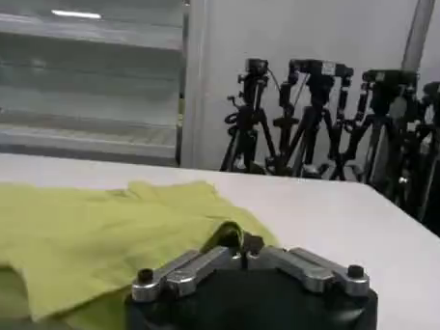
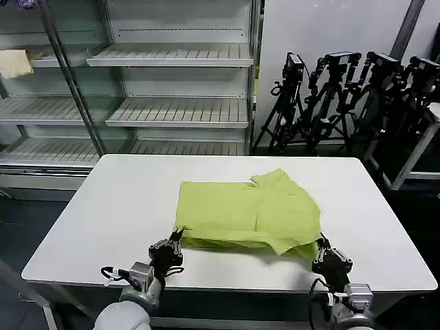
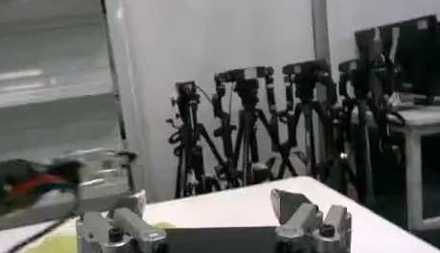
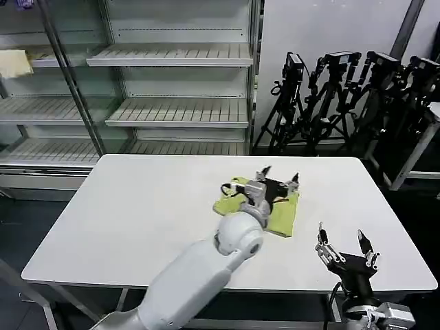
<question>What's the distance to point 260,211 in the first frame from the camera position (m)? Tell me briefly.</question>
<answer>Depth: 0.52 metres.</answer>
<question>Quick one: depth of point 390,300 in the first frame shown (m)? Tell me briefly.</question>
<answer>Around 0.32 metres.</answer>
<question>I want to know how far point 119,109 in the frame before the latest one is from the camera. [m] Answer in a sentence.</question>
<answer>Its depth is about 1.01 metres.</answer>
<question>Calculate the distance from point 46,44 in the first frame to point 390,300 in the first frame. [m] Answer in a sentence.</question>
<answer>My estimate is 1.56 metres.</answer>
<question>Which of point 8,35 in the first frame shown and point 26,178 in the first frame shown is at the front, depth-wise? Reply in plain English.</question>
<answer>Point 26,178 in the first frame shown, by the look of it.</answer>
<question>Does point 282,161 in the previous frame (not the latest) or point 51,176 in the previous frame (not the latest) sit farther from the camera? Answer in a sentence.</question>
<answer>That's point 282,161 in the previous frame (not the latest).</answer>
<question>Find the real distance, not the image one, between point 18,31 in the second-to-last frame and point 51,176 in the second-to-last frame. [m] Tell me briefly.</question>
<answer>Around 1.40 metres, point to point.</answer>
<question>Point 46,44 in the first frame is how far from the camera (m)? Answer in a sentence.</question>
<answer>Point 46,44 in the first frame sits about 1.40 metres away.</answer>
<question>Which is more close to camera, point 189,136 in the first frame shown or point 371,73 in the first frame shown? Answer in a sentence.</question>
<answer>Point 371,73 in the first frame shown is closer.</answer>
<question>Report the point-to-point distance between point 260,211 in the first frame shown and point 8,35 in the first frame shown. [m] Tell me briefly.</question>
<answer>approx 1.43 metres</answer>
